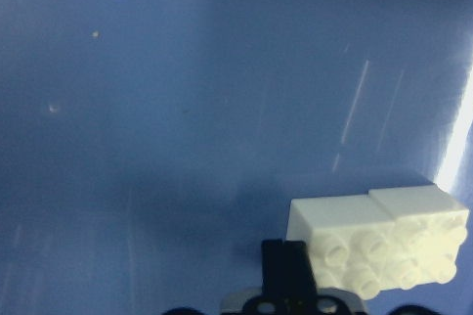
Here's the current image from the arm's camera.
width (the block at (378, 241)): 1.4 in
